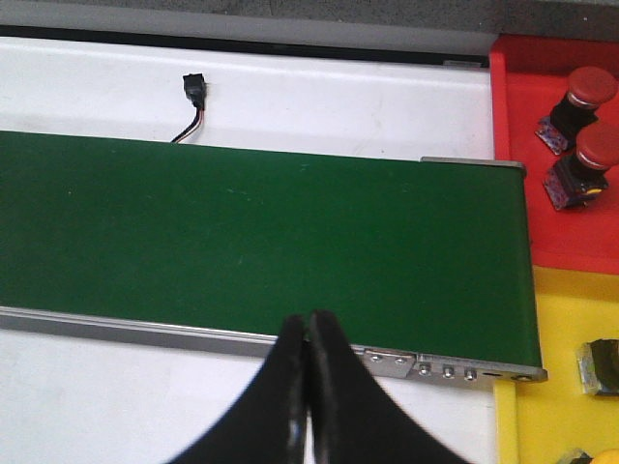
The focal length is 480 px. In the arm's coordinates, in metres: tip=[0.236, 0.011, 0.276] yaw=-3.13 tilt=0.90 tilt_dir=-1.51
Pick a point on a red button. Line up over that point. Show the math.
Red button: at (592, 84)
Spot straight below the gripper: (340, 444)
Error right in the picture ≈ 0.215 m
Error up in the picture ≈ 0.257 m
Picture right, in the arm's axes = (cos(yaw), sin(yaw)) = (cos(-3.13), sin(-3.13)) = (-1.000, -0.012)
Picture up, in the arm's axes = (-sin(yaw), cos(yaw)) = (0.012, -1.000)
Move = error right × picture right + error up × picture up = 0.215 × (-1.000, -0.012) + 0.257 × (0.012, -1.000) = (-0.212, -0.260) m
Target = tip + move = (0.236, 0.011) + (-0.212, -0.260) = (0.024, -0.249) m
Distance to move = √((-0.212)² + (-0.260)²) = 0.335 m
Already lined up (within 0.02 m)? 0.335 ≥ 0.02, so no
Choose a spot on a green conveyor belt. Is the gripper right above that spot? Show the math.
Green conveyor belt: at (230, 239)
Spot straight below the gripper: (340, 444)
Error right in the picture ≈ -0.073 m
Error up in the picture ≈ 0.136 m
Picture right, in the arm's axes = (cos(yaw), sin(yaw)) = (cos(-3.13), sin(-3.13)) = (-1.000, -0.012)
Picture up, in the arm's axes = (-sin(yaw), cos(yaw)) = (0.012, -1.000)
Move = error right × picture right + error up × picture up = -0.073 × (-1.000, -0.012) + 0.136 × (0.012, -1.000) = (0.075, -0.135) m
Target = tip + move = (0.236, 0.011) + (0.075, -0.135) = (0.311, -0.124) m
Distance to move = √(0.075² + (-0.135)²) = 0.154 m
Lined up (within 0.02 m)? 0.154 ≥ 0.02, so no
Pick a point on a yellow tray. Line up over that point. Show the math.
Yellow tray: at (546, 420)
Spot straight below the gripper: (340, 444)
Error right in the picture ≈ 0.145 m
Error up in the picture ≈ 0.019 m
Picture right, in the arm's axes = (cos(yaw), sin(yaw)) = (cos(-3.13), sin(-3.13)) = (-1.000, -0.012)
Picture up, in the arm's axes = (-sin(yaw), cos(yaw)) = (0.012, -1.000)
Move = error right × picture right + error up × picture up = 0.145 × (-1.000, -0.012) + 0.019 × (0.012, -1.000) = (-0.145, -0.021) m
Target = tip + move = (0.236, 0.011) + (-0.145, -0.021) = (0.091, -0.010) m
Distance to move = √((-0.145)² + (-0.021)²) = 0.147 m
Already lined up (within 0.02 m)? 0.147 ≥ 0.02, so no
